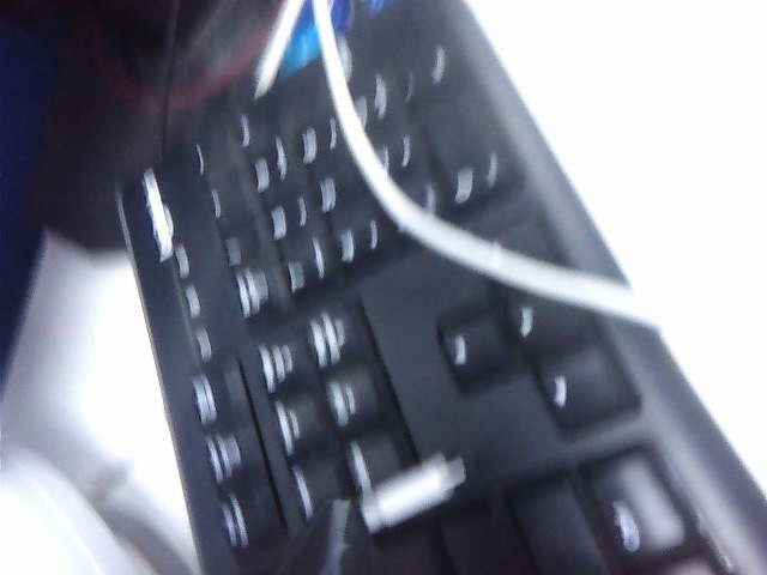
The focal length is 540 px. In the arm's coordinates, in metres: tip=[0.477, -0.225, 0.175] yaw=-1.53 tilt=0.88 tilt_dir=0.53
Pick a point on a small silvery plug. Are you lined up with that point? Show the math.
Small silvery plug: pixel (412, 490)
Where the gripper would land, going straight down: (456, 482)
Error right in the picture ≈ -0.011 m
Error up in the picture ≈ -0.003 m
Picture right, in the arm's axes = (cos(yaw), sin(yaw)) = (cos(-1.53), sin(-1.53)) = (0.041, -0.999)
Picture up, in the arm's axes = (-sin(yaw), cos(yaw)) = (0.999, 0.041)
Move = error right × picture right + error up × picture up = -0.011 × (0.041, -0.999) + (-0.003) × (0.999, 0.041) = (-0.003, 0.011) m
Goal = tip + move = (0.477, -0.225) + (-0.003, 0.011) = (0.474, -0.214) m
Distance to move = √((-0.003)² + 0.011²) = 0.011 m
Lined up (within 0.02 m)? 0.011 < 0.02, so yes
